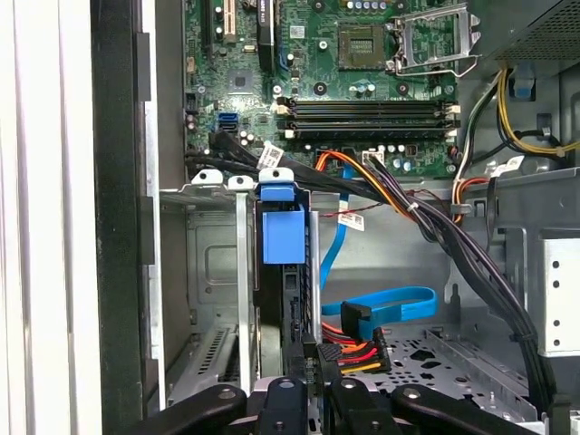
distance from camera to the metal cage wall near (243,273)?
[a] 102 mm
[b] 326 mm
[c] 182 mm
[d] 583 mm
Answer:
[c]
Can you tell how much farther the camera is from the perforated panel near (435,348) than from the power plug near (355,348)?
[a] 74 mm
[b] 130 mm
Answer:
[b]
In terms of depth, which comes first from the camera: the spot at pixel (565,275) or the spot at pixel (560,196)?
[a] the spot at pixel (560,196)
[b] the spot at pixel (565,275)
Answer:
[b]
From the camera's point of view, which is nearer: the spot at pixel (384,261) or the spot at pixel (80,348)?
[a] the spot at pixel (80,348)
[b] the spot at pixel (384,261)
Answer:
[a]
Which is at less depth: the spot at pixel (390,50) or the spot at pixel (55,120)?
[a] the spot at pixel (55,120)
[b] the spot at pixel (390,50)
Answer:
[a]
